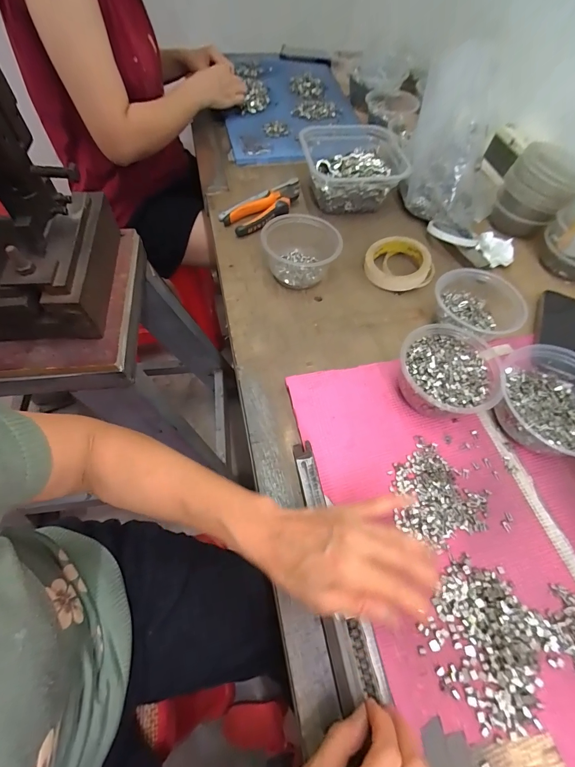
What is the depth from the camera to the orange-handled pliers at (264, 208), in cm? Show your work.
Edge pixels: (224, 226), (300, 186)
True span across the line of sight: about 15.3 cm
Span in the image = sqrt((300 - 224)^2 + (226 - 186)^2) = 86 px
Focal length: about 340 px
Distance from the camera = focal length * true span / span in the image = 340 * 15.3 / 86 = 60.5 cm
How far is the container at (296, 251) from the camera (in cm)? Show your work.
Edge pixels: (261, 247), (342, 247)
True span across the line of sight: about 12.2 cm
Span in the image = 342 - 261 = 81 px
Distance from the camera = focal length * true span / span in the image = 340 * 12.2 / 81 = 51.2 cm
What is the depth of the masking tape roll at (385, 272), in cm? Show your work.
Edge pixels: (363, 264), (433, 264)
True span across the line of sight: about 11.0 cm
Span in the image = 433 - 363 = 70 px
Distance from the camera = focal length * true span / span in the image = 340 * 11.0 / 70 = 53.4 cm
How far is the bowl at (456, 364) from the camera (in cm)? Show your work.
Edge pixels: (398, 373), (501, 373)
True span across the line of sight: about 12.4 cm
Span in the image = 501 - 398 = 103 px
Distance from the camera = focal length * true span / span in the image = 340 * 12.4 / 103 = 40.9 cm
